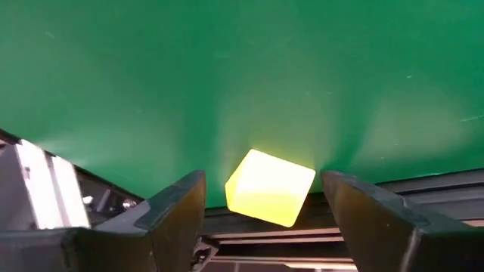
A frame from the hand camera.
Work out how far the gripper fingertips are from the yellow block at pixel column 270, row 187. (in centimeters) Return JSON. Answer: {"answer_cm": 0.8}
